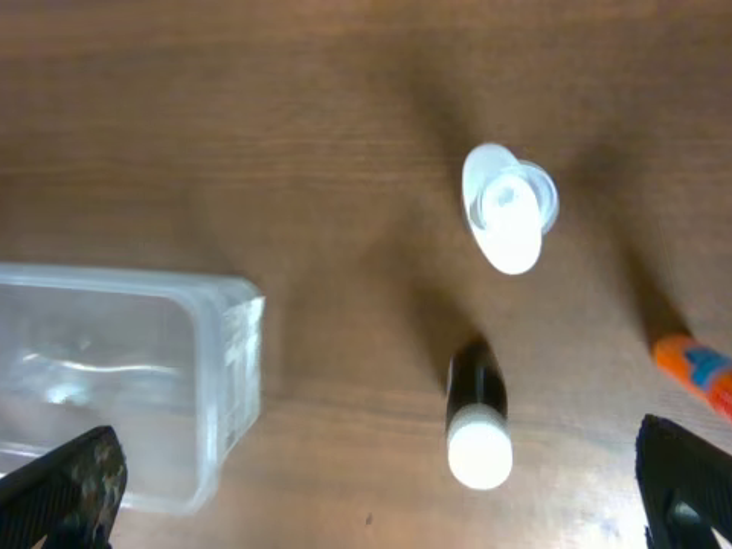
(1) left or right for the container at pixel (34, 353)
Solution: For the container at pixel (34, 353), it's left.
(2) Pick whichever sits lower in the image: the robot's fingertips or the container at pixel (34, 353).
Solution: The robot's fingertips are lower in the image.
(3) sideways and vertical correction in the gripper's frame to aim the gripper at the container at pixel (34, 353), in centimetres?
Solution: Move 27.4 cm left and 16.0 cm down.
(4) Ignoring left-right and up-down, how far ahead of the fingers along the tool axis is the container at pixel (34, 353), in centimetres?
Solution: 27.1 cm more.
